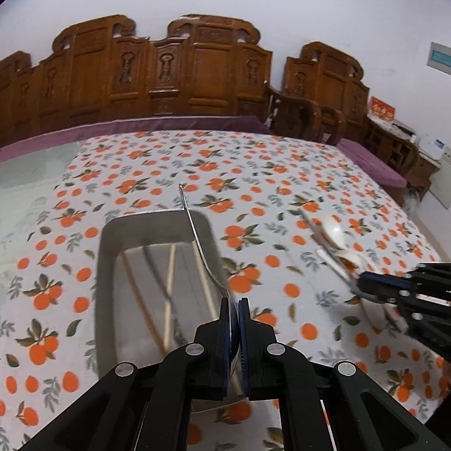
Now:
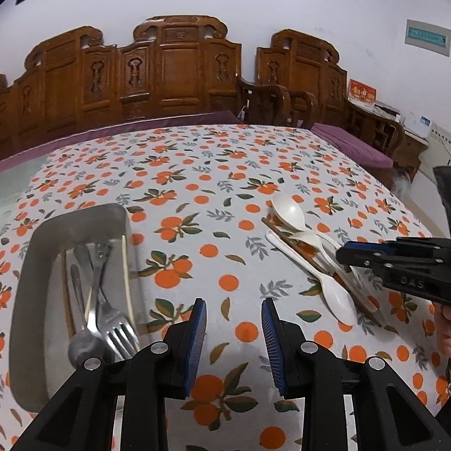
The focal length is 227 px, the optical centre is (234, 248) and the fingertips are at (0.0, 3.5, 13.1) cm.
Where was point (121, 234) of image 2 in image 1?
[191, 239]
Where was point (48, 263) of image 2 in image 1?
[111, 260]
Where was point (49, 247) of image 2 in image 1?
[115, 245]
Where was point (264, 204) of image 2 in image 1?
[311, 222]
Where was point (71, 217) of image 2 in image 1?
[144, 218]
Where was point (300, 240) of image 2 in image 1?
[342, 257]
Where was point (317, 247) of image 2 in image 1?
[355, 264]
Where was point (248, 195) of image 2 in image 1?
[297, 211]
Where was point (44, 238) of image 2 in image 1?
[113, 235]
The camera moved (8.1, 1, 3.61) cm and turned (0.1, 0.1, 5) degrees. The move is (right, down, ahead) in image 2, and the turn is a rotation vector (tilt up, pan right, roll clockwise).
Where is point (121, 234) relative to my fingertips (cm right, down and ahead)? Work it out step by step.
Match in image 1: (191, 239)
Lens distortion: too large to triangulate
Depth by eye ~ 25.3 cm
Right of the camera ~ -13.8 cm
Down from the camera ~ -1.8 cm
From the fingertips = (right, down, depth) - fingertips = (-13.8, -1.8, 25.3) - (0.0, 3.5, 13.1) = (-13.8, -5.3, 12.2) cm
Between the fingers? no
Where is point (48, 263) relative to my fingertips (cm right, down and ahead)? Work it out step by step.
Match in image 1: (111, 260)
Lens distortion: too large to triangulate
Depth by eye ~ 20.7 cm
Right of the camera ~ -22.6 cm
Down from the camera ~ 1.8 cm
From the fingertips = (right, down, depth) - fingertips = (-22.6, 1.8, 20.7) - (0.0, 3.5, 13.1) = (-22.6, -1.7, 7.6) cm
Between the fingers? no
